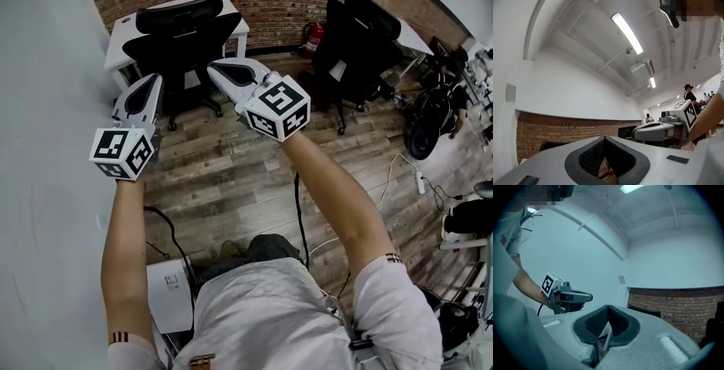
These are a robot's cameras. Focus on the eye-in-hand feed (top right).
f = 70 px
camera depth of pixel (643, 47): 2.29 metres.
pixel (578, 129) → pixel (622, 80) length: 2.89 metres.
pixel (646, 60) observed depth: 2.19 metres.
